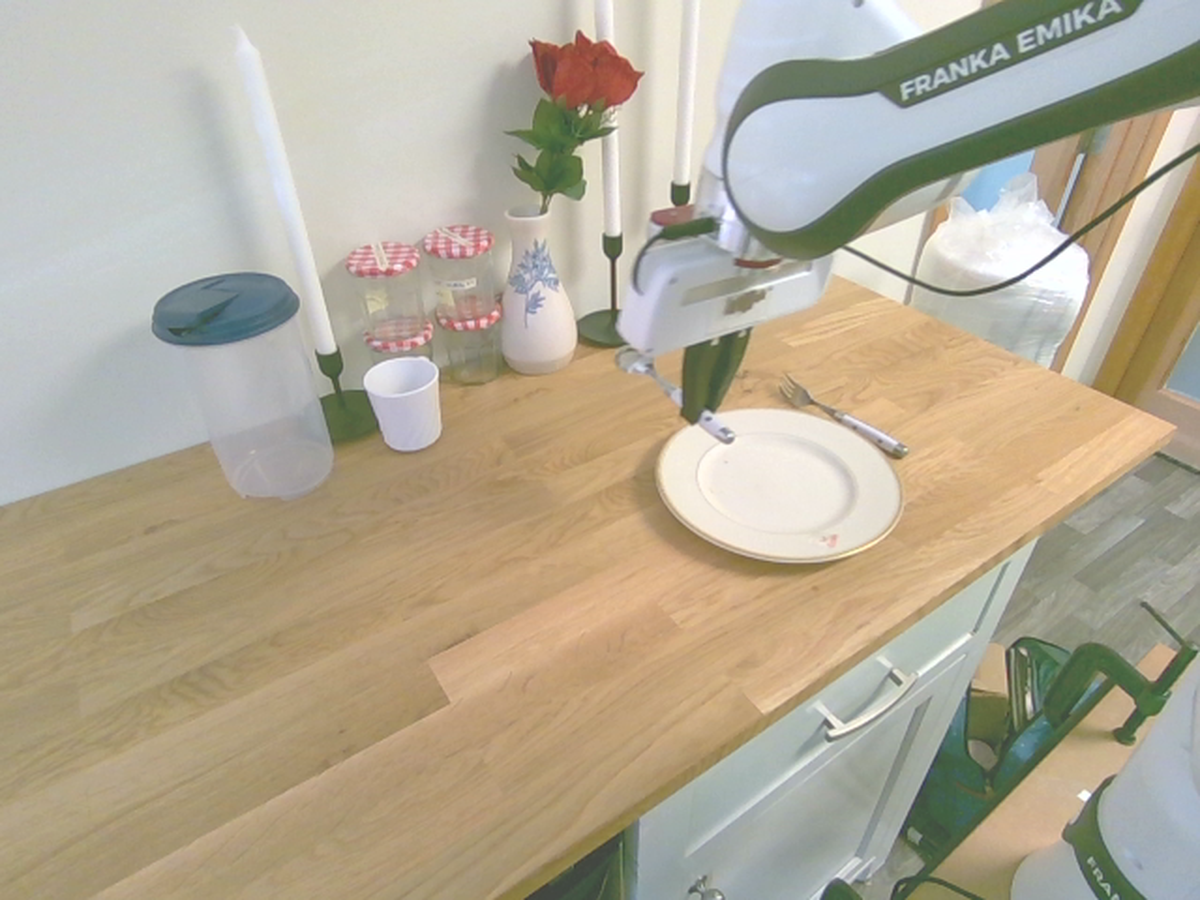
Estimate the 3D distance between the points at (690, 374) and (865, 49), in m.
0.269
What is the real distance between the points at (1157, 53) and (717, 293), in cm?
30.5
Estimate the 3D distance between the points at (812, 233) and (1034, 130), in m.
0.103
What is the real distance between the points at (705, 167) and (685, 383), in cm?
18.8
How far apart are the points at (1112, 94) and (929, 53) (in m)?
0.072
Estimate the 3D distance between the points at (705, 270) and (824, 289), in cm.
14.8
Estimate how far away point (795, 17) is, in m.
0.425
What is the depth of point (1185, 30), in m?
0.264
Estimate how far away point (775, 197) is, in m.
0.372
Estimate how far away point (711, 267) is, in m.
0.525
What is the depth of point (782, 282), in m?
0.585
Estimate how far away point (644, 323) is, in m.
0.522
